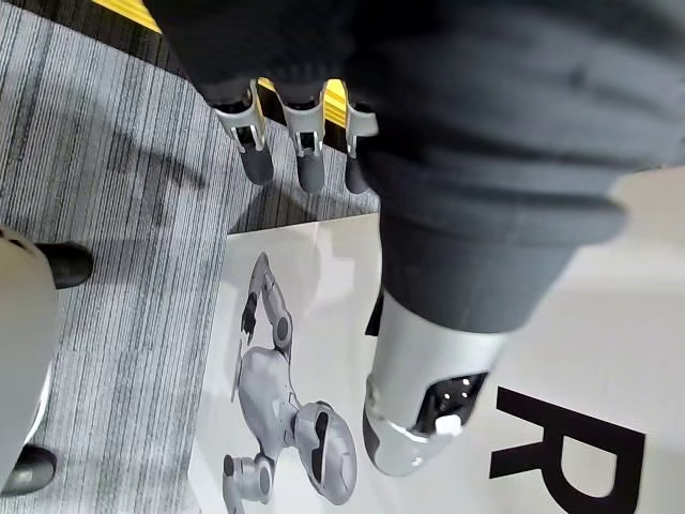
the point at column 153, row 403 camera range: 54.4 centimetres
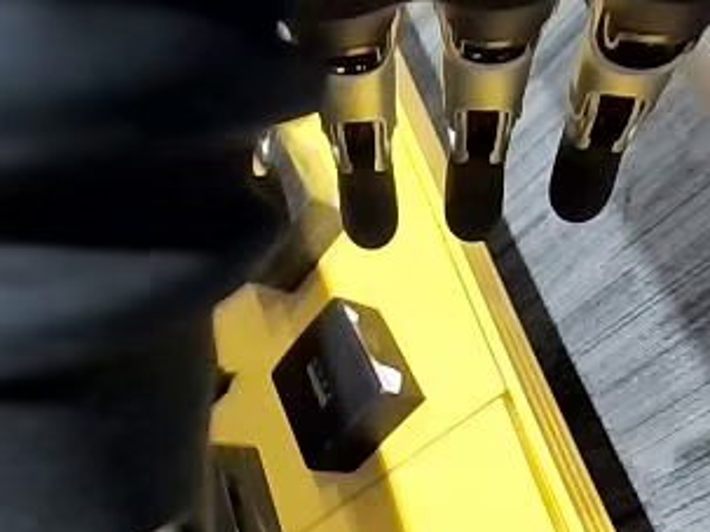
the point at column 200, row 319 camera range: 6.4 centimetres
